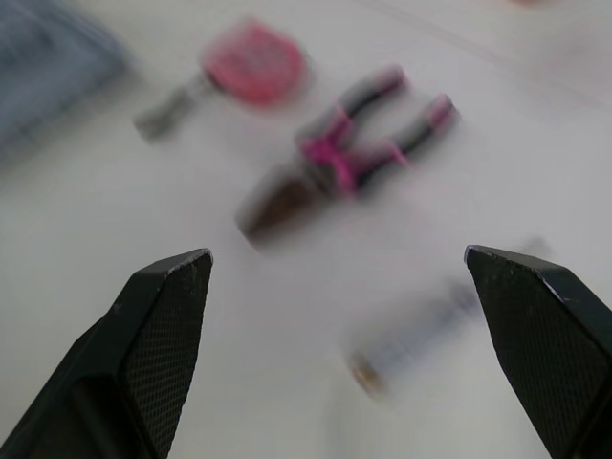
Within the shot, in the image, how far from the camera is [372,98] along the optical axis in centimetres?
24.1

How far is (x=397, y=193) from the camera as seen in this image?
208mm

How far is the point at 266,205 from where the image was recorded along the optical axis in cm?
19.9

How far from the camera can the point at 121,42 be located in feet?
0.822

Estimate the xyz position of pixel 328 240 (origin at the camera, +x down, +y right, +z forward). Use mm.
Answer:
(5, 11, 192)

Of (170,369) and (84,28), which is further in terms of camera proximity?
(84,28)

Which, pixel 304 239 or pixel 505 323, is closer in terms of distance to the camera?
pixel 505 323

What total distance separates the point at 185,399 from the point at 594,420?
0.244 feet

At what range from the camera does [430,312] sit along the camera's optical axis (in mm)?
172

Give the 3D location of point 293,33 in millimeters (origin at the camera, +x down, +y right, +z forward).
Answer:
(-143, -10, 271)

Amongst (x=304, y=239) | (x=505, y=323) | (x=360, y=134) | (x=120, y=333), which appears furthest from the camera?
(x=360, y=134)

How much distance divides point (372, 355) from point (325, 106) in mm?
153

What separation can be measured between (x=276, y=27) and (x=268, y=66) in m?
0.049

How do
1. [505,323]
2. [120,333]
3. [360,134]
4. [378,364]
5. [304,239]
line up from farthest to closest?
[360,134] > [304,239] > [378,364] > [505,323] > [120,333]

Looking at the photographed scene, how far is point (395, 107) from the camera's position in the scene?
239 millimetres

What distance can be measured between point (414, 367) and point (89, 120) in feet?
0.726

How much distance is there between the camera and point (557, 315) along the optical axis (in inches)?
2.56

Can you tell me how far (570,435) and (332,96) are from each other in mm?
218

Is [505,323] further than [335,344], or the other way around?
[335,344]

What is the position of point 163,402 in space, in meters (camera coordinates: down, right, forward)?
(0.031, -0.026, 0.068)

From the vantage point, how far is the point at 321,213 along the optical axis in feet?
0.653

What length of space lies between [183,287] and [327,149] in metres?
0.136

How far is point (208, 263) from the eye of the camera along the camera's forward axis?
102mm
